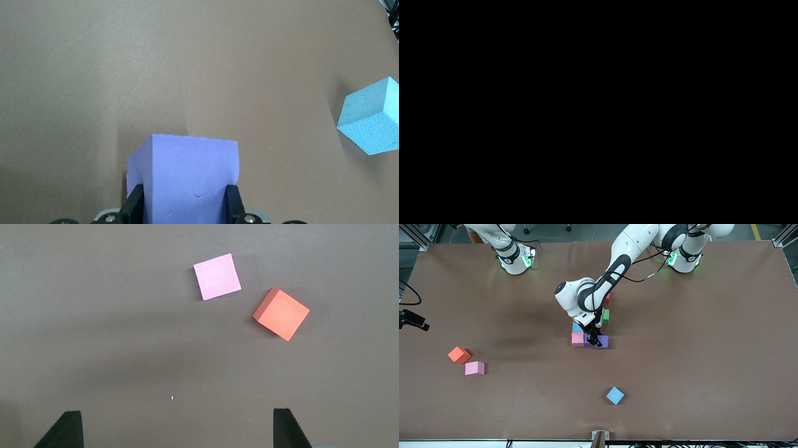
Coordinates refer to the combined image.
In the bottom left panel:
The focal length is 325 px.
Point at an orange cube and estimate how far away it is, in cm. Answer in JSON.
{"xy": [281, 313], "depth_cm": 51.6}
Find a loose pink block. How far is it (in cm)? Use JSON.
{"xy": [216, 276], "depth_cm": 51.6}
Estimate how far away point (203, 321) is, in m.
0.580
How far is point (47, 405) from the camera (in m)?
0.600
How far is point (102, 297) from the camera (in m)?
0.582
